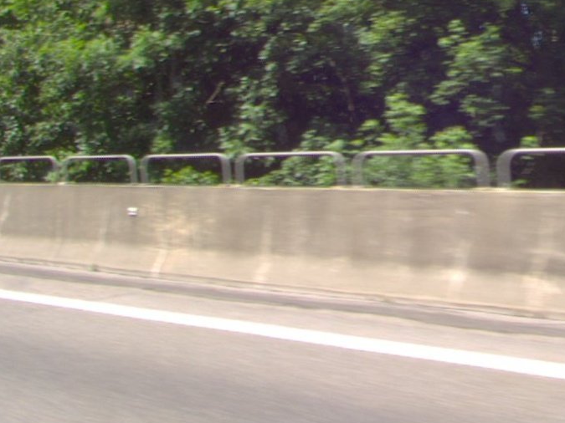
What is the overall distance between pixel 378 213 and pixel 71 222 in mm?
5708

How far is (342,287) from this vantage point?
9264 millimetres

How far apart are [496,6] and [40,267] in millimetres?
8835

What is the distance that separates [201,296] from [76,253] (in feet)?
11.6

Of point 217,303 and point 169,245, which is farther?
point 169,245

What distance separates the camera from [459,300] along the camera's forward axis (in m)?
8.25

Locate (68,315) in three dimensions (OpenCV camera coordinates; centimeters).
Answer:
(-212, 100, 894)

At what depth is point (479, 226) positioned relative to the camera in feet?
26.9

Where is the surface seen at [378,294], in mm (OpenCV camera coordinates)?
(1052, 868, 8917)

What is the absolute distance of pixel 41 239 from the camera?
1350cm

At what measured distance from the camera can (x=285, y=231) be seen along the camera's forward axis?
32.9 feet

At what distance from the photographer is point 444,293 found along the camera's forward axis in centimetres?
839

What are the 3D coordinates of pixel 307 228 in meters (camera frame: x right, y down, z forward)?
(0.32, 0.19, 9.81)

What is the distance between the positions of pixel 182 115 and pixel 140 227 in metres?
7.69

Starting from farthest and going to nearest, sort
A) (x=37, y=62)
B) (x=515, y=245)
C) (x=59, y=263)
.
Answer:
1. (x=37, y=62)
2. (x=59, y=263)
3. (x=515, y=245)

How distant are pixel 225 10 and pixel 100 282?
866 cm

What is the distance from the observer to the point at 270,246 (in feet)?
33.5

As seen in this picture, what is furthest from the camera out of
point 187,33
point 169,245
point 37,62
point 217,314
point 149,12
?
point 149,12

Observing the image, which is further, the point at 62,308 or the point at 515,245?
the point at 62,308

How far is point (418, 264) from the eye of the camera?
8.70 m

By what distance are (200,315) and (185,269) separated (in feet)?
8.13

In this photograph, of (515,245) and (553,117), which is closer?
(515,245)

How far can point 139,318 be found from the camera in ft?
28.0
